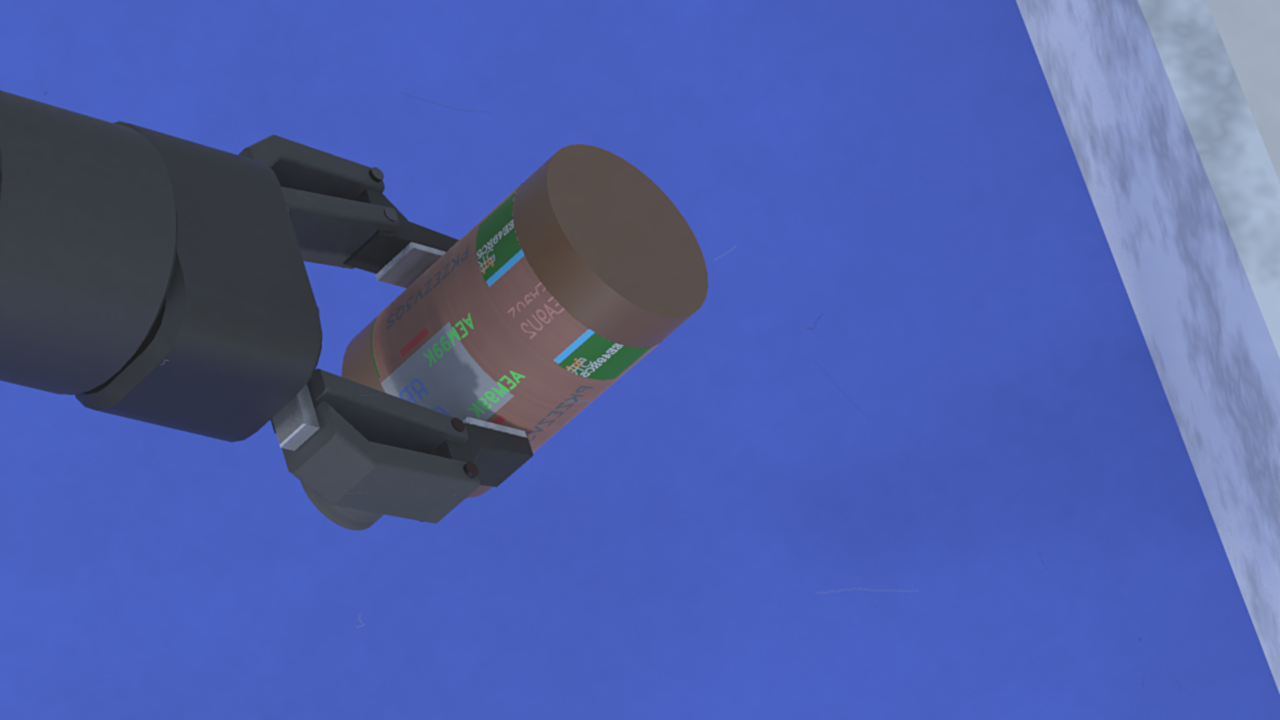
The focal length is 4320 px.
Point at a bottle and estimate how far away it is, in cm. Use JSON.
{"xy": [536, 304], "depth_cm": 119.8}
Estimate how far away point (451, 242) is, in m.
1.258
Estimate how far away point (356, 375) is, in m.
1.238
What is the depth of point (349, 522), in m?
1.270
